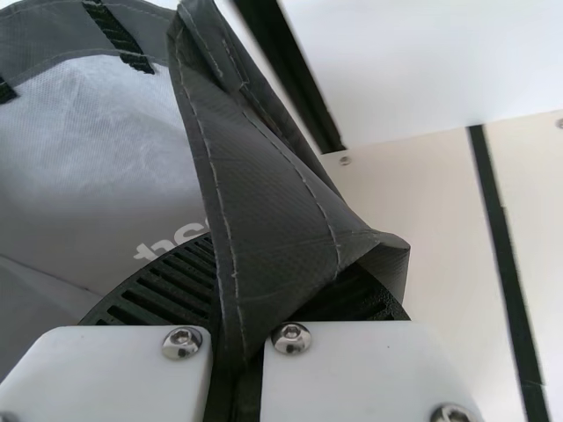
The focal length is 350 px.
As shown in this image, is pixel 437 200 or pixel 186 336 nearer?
pixel 186 336

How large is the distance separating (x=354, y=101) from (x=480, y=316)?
0.891 feet

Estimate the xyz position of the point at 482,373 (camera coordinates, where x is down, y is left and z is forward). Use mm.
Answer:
(160, -197, 335)

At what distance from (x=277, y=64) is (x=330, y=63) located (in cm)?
5.5

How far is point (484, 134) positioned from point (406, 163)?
98mm

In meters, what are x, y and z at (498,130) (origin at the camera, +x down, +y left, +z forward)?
(-0.098, -0.266, 0.421)

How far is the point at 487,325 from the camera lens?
34.9cm

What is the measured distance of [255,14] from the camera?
30.5 cm

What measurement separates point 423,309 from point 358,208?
146 mm

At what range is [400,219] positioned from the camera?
1.406 ft

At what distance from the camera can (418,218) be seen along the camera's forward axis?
42.0cm

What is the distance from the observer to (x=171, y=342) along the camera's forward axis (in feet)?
0.212

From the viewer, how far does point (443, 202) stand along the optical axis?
0.415m

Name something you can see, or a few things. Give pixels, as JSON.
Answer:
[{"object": "bag", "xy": [255, 193]}]

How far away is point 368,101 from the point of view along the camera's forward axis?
1.326 ft

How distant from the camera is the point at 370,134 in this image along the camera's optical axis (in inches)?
18.22

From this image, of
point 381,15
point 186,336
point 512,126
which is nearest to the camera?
point 186,336

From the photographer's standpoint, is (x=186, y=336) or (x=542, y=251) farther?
(x=542, y=251)
